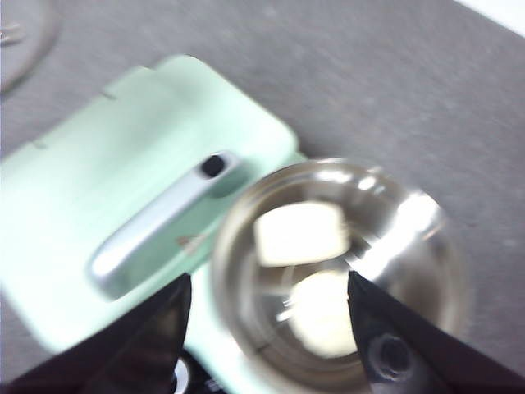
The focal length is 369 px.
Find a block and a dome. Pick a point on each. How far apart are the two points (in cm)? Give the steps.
Block: pixel (299, 232), depth ≈ 24.7 cm
Dome: pixel (320, 312), depth ≈ 23.0 cm
Offset across the image ≈ 4.9 cm
Depth offset = 24.7 − 23.0 = 1.7 cm
Straight-line distance = √(offset across the image² + depth offset²) = √(4.9² + 1.7²) = 5.2 cm
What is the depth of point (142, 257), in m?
0.27
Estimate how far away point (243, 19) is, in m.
0.51
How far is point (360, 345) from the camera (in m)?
0.11
